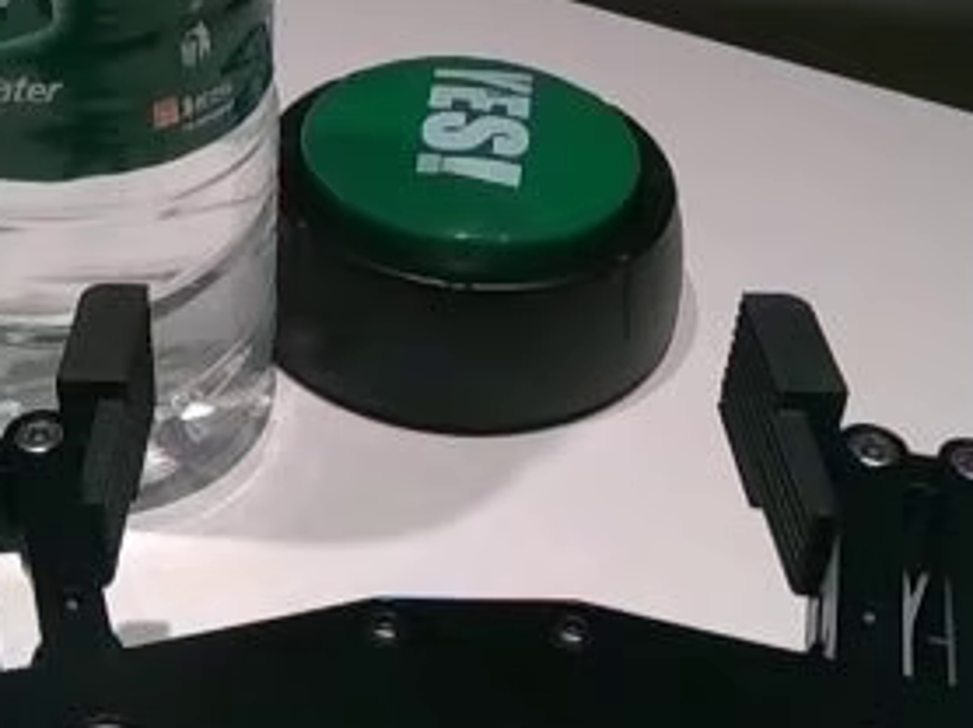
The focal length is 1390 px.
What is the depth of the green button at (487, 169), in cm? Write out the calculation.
Physical size ≈ 6.1 cm
Opposite edges: (313, 169), (638, 169)
Size in pixels = 638 - 313 = 325 px
Depth = focal length * physical size / size in pixels = 1390 * 6.1 / 325 = 26.1 cm
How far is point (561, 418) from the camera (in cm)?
24.9
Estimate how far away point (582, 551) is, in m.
0.226
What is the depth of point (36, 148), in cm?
18.5
